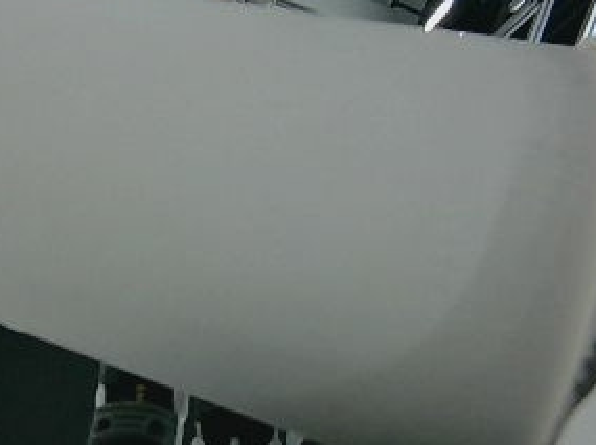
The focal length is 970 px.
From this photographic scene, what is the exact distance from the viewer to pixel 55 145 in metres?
0.119

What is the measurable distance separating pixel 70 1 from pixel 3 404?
594 millimetres

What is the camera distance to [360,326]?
4.29 inches

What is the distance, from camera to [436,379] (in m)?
0.108

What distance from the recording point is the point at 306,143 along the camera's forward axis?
0.112m

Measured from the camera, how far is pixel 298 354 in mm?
113

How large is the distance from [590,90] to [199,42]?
4.7cm

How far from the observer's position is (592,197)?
0.102 metres

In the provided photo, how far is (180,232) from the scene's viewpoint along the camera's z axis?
114 millimetres

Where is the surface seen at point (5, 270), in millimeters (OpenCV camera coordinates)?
(-39, 6, 126)

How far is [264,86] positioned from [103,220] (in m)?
0.025

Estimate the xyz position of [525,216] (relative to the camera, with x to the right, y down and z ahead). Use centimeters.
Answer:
(2.4, -0.1, 10.5)

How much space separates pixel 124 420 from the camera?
0.468ft

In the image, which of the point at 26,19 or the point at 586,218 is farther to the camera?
the point at 26,19

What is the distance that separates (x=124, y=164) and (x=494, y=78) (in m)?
0.044

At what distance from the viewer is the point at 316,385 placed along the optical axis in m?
0.114

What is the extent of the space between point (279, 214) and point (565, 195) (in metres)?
0.031

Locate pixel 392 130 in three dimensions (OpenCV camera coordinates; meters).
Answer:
(0.011, -0.010, 0.111)

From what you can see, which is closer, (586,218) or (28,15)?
(586,218)
